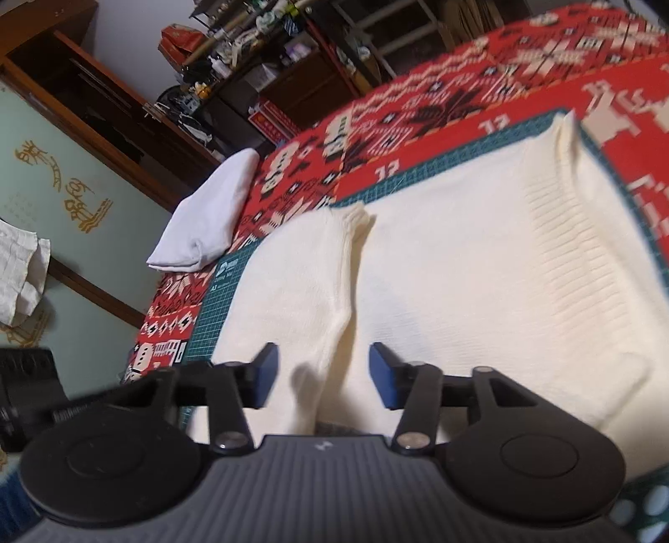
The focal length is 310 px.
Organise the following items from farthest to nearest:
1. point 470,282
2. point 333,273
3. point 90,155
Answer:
point 90,155 > point 333,273 > point 470,282

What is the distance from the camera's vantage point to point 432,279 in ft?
0.53

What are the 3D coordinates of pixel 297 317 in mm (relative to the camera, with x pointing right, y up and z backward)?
(-16, -28, -206)

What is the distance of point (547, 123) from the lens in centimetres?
17.1

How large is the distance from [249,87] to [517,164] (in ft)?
6.88

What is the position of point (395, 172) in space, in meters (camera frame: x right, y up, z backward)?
(0.068, 0.096, -0.274)

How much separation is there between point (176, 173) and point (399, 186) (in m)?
2.82

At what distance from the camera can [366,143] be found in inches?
13.56

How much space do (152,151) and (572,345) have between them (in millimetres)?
3057

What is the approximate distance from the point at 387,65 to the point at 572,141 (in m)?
1.86

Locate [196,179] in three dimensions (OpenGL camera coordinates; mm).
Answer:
(-1075, 817, -2407)

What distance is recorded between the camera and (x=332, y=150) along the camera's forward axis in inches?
15.62

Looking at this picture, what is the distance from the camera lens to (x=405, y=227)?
19.8 centimetres

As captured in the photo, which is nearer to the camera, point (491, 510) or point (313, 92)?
point (491, 510)

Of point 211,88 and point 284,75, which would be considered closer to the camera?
point 284,75

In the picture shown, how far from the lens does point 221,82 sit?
1682 mm

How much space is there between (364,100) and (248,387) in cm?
46.7

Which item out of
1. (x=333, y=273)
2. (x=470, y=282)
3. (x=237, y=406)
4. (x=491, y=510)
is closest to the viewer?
(x=491, y=510)

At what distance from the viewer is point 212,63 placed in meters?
1.58

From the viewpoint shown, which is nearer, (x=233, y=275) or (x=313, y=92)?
(x=233, y=275)

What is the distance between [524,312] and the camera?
118 mm

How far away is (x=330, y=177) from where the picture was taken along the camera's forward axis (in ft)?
1.16

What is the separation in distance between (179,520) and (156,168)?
313.6cm
